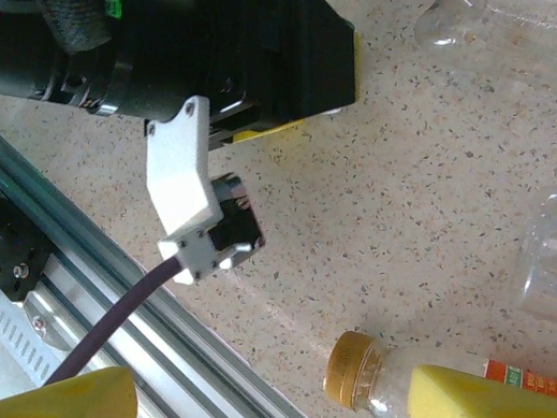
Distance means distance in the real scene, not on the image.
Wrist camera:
How far is the spot at (274, 127) away from the spot at (53, 85)?
Answer: 0.089 meters.
How far away from the viewer does the spot at (53, 85) sit?
Answer: 0.152 meters.
How far is the aluminium rail @ (187, 399) from me, looking through this camera?
Answer: 0.301 meters.
camera to the spot at (0, 268) distance pls
Answer: 0.383 meters.
Judging by depth only, is the spot at (333, 26) nearer to the viewer than the spot at (100, 285)? Answer yes or no.
Answer: Yes.
The spot at (274, 127) vs the spot at (316, 205), which is nearer the lens?
Answer: The spot at (274, 127).
